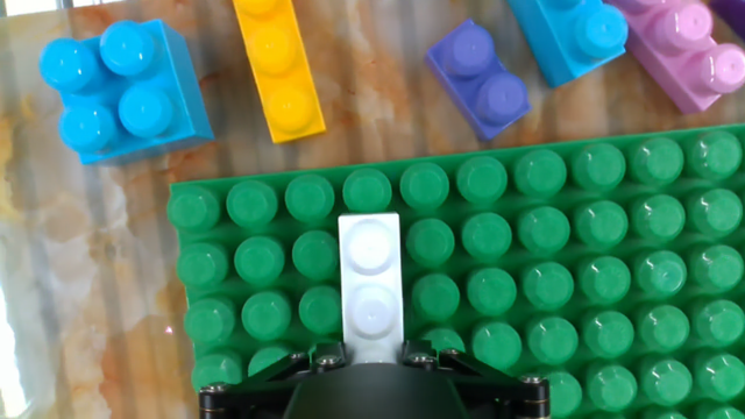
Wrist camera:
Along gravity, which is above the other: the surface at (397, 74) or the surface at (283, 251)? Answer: surface at (283, 251)
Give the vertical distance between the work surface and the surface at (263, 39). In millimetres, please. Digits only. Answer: 37
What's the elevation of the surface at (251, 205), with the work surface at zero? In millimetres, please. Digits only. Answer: 39
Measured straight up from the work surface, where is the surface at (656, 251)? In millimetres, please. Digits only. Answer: 35
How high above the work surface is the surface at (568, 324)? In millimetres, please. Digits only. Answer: 36
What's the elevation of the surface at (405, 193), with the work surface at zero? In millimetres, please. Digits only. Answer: 37
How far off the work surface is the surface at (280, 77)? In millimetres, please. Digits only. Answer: 27
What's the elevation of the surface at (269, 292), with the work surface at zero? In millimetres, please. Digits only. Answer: 36
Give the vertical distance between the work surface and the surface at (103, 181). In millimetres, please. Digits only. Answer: 0
